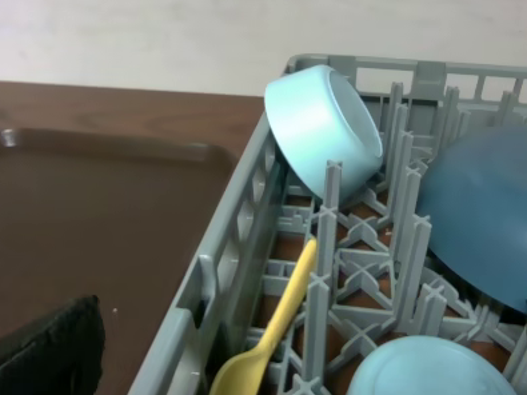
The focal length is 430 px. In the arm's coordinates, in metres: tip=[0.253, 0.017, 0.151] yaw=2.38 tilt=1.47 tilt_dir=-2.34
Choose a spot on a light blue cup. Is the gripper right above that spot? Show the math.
Light blue cup: pixel (426, 382)
Spot straight below the gripper: below the image
Gap right in the image: about 0.039 m
Gap up in the image: about 0.022 m
Image right, in the arm's axes = (cos(yaw), sin(yaw)) = (cos(2.38), sin(2.38)) = (-0.724, 0.690)
Image up, in the arm's axes = (-sin(yaw), cos(yaw)) = (-0.690, -0.724)
Move = gap right * image right + gap up * image up = 0.039 * (-0.724, 0.690) + 0.022 * (-0.690, -0.724) = (-0.043, 0.011) m
Target = tip + move = (0.253, 0.017) + (-0.043, 0.011) = (0.210, 0.028) m
Distance to move = sqrt((-0.043)^2 + 0.011^2) = 0.044 m
Lined up (within 0.02 m)? 0.044 >= 0.02, so no
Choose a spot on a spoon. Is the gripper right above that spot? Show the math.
Spoon: pixel (271, 334)
Spot straight below the gripper: below the image
Gap right in the image: about -0.020 m
Gap up in the image: about 0.100 m
Image right, in the arm's axes = (cos(yaw), sin(yaw)) = (cos(2.38), sin(2.38)) = (-0.724, 0.690)
Image up, in the arm's axes = (-sin(yaw), cos(yaw)) = (-0.690, -0.724)
Move = gap right * image right + gap up * image up = -0.020 * (-0.724, 0.690) + 0.100 * (-0.690, -0.724) = (-0.055, -0.086) m
Target = tip + move = (0.253, 0.017) + (-0.055, -0.086) = (0.198, -0.069) m
Distance to move = sqrt((-0.055)^2 + (-0.086)^2) = 0.102 m
Lined up (within 0.02 m)? 0.102 >= 0.02, so no
